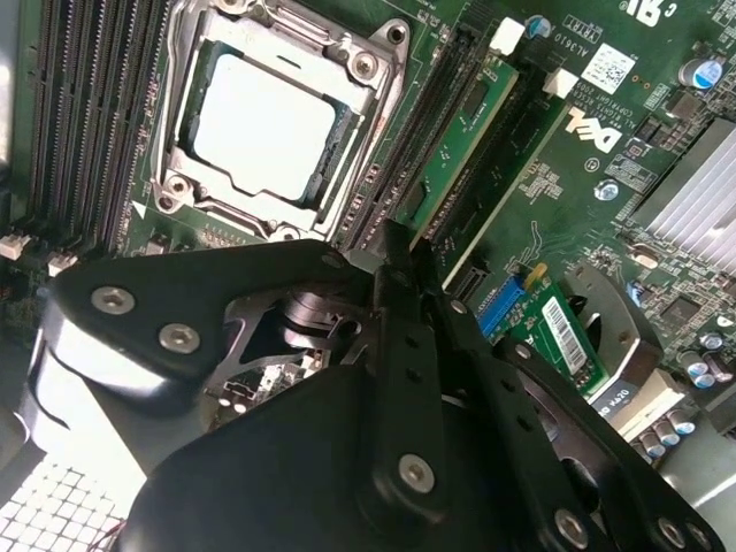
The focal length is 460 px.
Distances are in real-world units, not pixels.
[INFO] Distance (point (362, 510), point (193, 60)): 6 inches
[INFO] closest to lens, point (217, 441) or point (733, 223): Point (217, 441)
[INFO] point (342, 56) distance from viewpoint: 6 inches
